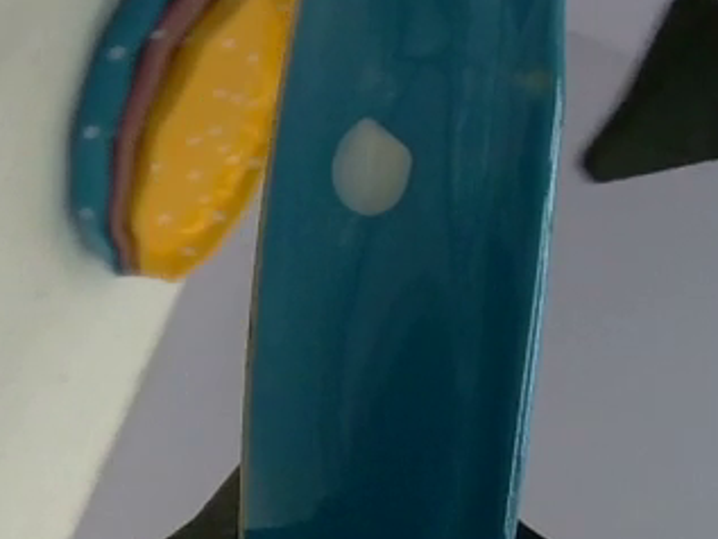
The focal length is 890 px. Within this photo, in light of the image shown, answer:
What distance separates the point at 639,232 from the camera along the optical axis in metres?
0.79

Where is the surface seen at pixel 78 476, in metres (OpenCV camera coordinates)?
(-0.205, 0.152, 0.642)

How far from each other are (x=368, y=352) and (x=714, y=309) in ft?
2.48

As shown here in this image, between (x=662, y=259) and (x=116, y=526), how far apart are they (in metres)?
0.51

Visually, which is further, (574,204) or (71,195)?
(574,204)

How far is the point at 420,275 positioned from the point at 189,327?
0.69 m

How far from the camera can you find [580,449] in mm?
718

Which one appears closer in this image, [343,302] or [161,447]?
[343,302]

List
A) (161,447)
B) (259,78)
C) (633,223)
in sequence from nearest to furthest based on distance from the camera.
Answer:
(259,78) < (161,447) < (633,223)

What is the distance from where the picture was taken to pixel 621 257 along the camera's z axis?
0.78 meters

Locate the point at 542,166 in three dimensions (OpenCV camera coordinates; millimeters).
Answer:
(15, -8, 74)

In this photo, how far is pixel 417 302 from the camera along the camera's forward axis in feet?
0.24

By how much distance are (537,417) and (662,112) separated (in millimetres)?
447

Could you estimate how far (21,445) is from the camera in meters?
0.53

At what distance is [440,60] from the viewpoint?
7.4cm

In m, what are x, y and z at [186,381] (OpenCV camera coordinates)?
(-0.141, 0.093, 0.728)

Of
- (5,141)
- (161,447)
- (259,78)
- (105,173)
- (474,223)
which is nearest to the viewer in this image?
(474,223)

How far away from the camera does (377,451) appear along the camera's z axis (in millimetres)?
76

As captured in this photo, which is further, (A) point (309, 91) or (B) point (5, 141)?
(B) point (5, 141)

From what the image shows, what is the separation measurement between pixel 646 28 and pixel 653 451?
39.0 cm

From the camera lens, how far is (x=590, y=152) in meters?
0.32

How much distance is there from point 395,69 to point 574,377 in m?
0.70

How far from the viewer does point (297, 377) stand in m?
0.08
